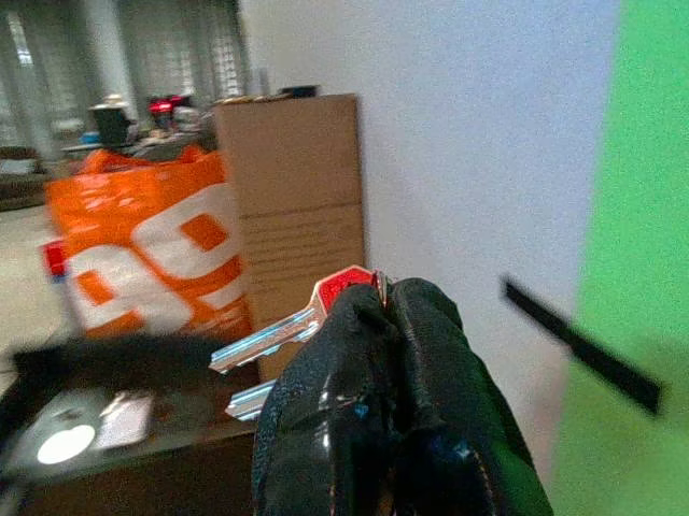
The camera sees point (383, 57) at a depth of 17 inches.
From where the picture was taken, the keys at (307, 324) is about 4 inches away.
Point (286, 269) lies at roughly 23 inches from the camera.
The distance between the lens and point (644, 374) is 7 inches.
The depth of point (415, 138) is 15 inches.
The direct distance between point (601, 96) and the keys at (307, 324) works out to 7 inches.
